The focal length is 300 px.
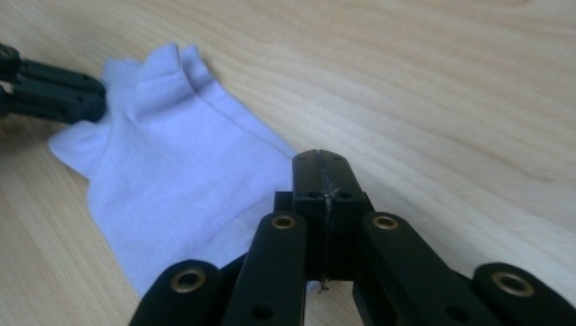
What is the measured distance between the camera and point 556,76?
0.453 ft

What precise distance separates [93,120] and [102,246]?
0.077 m

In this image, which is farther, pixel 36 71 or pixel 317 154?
pixel 36 71

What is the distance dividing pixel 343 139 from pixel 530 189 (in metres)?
0.081

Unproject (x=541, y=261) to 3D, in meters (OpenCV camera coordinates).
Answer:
(0.095, 0.037, 0.110)

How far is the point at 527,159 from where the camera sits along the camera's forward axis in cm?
12.6

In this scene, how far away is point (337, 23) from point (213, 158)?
11.1 centimetres

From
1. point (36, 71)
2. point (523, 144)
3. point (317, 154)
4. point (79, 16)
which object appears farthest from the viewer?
point (79, 16)

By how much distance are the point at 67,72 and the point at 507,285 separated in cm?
21.8

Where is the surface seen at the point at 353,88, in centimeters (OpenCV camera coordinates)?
(3.6, -4.0, 15.8)

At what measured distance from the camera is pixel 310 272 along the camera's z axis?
81 mm

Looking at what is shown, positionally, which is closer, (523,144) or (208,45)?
(523,144)

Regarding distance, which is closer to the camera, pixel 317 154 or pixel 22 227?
pixel 317 154

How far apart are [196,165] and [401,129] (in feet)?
0.346

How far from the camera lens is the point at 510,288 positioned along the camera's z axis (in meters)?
0.054

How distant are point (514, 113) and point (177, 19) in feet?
0.714

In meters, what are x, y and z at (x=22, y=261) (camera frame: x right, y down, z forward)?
(-0.143, 0.054, 0.159)

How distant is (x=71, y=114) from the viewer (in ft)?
0.553

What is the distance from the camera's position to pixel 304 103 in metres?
0.161

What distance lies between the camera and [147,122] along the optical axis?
0.568 feet

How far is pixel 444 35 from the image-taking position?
16.0cm

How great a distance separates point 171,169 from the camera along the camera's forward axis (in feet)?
0.515

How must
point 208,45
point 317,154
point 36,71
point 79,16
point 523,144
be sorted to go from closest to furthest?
point 317,154 → point 523,144 → point 36,71 → point 208,45 → point 79,16
